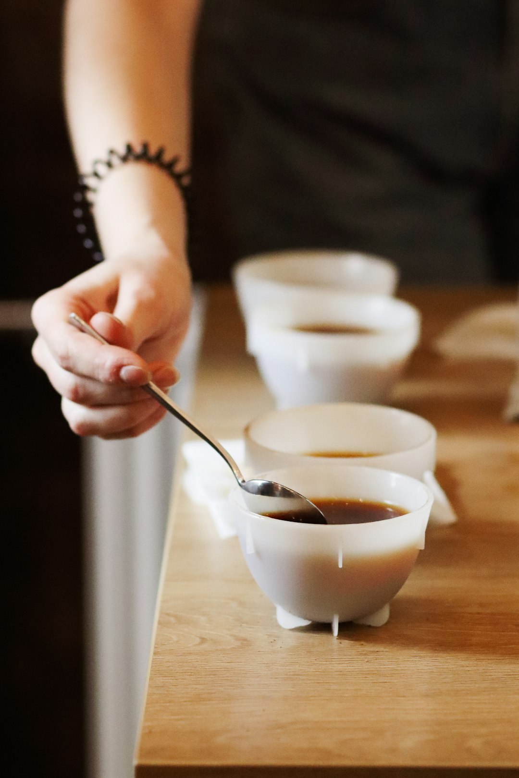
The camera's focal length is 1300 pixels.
Please determine how far apart the surface at [377, 492] and the cup rim near [339, 468] are. Report lengths in m. Answer in a sentence. -> Between the surface at [377, 492] and the cup rim near [339, 468], the distance is 0.024m.
Distance from the spoon handle near [166, 402] to the surface at [199, 613] (m)? Reply in plain English. -> Straight-line distance, the surface at [199, 613] to the spoon handle near [166, 402]: 0.115m.
Using depth, how far is the surface at [173, 287] from the surface at [450, 546] (m)? Answer in a sentence. -> The surface at [173, 287] and the surface at [450, 546] are 0.228m apart.
What is the distance between the camera and the cup rim near [339, 468] (m)? Answer in a sentence. -> Along the camera's viewing axis, the cup rim near [339, 468] is 0.652m out.
What's the distance to the surface at [377, 492] from the camera position (m)? Answer in a sentence. -> Measured from the camera, the surface at [377, 492] is 0.643m away.
Estimate the camera's range to the spoon handle. Report lengths in m. Answer in a sentence. -> Relative to the camera, the spoon handle sits at a depth of 0.681m.
what is distance of the surface at [199, 613] to the camera
Report lengths in m. Answer in a sentence. -> The camera sees the surface at [199, 613] at a depth of 0.629m.
Find the depth of the surface at [450, 546]. Report lengths in m. Answer in a sentence. -> The depth at the surface at [450, 546] is 0.694m.
